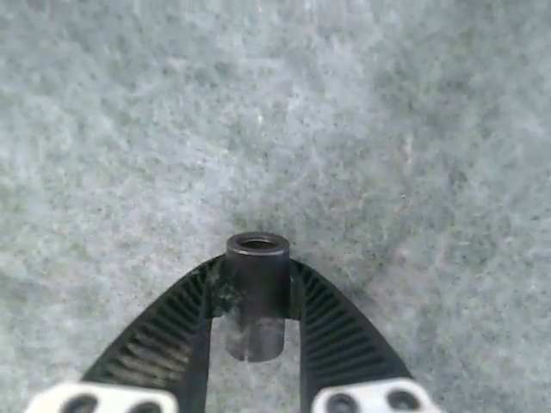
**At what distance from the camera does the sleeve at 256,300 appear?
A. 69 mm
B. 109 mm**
B

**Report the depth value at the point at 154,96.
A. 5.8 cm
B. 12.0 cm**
B

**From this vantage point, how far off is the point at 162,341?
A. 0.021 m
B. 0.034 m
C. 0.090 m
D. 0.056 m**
C

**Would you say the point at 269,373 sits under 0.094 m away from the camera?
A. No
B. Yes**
A

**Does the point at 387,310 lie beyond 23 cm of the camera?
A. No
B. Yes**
A

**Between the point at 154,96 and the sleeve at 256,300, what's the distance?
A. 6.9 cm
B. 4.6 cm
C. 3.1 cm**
A

